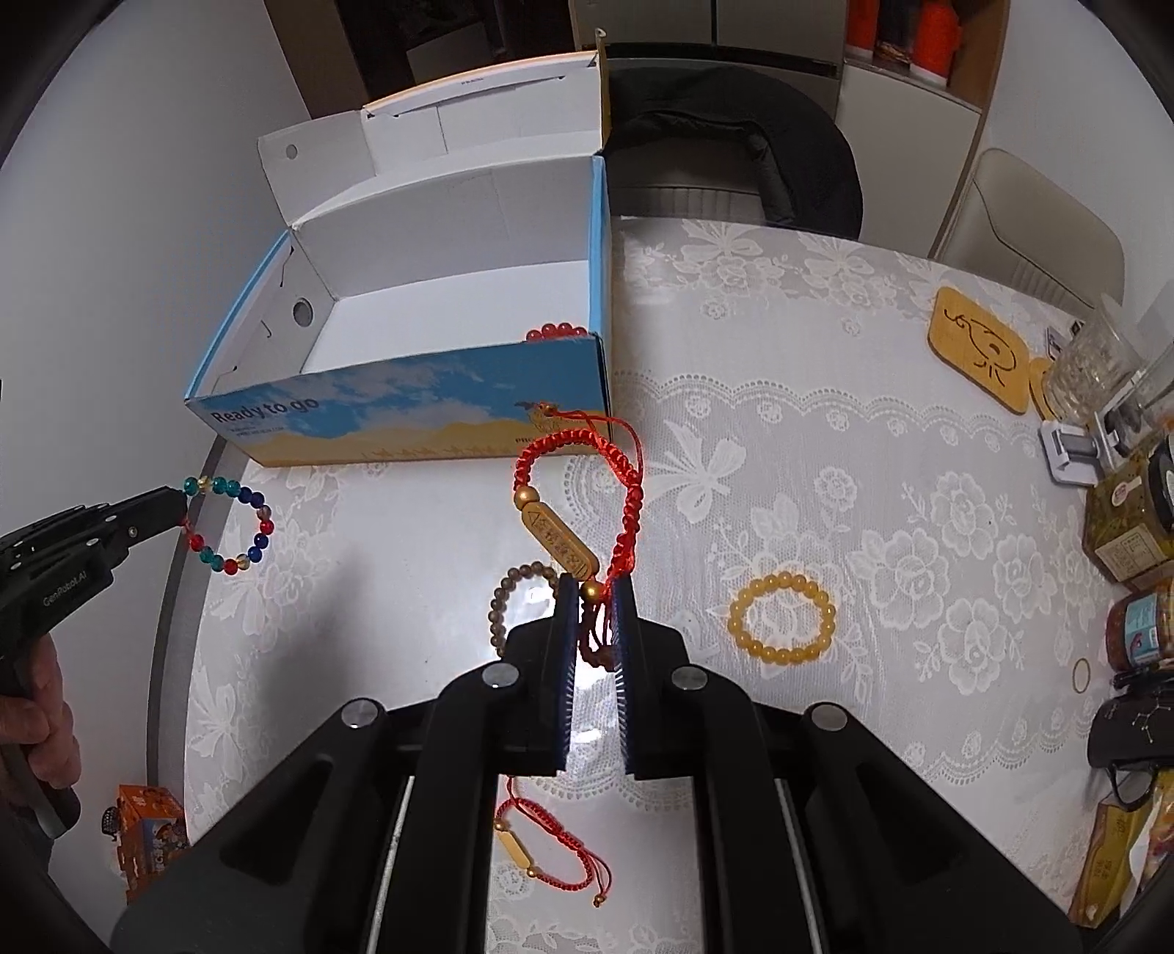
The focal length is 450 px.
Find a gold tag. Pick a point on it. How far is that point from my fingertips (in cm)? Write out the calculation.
Where the fingertips would meet: pixel (602, 602), depth ≈ 12.9 cm
Gold tag: pixel (556, 538), depth ≈ 13.3 cm
Ahead = object depth - fingertip depth = 13.3 - 12.9 = 0.4 cm
Right of the fingertips ≈ -1.4 cm
Down from the fingertips ≈ -1.9 cm
Total distance = √(ahead² + right² + down²) = √(0.4² + (-1.4)² + (-1.9)²) = 2.4 cm
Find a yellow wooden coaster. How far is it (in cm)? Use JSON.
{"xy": [968, 336], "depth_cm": 33.6}
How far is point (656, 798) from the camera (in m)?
0.218
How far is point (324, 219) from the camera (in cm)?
34.0
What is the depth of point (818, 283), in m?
0.383
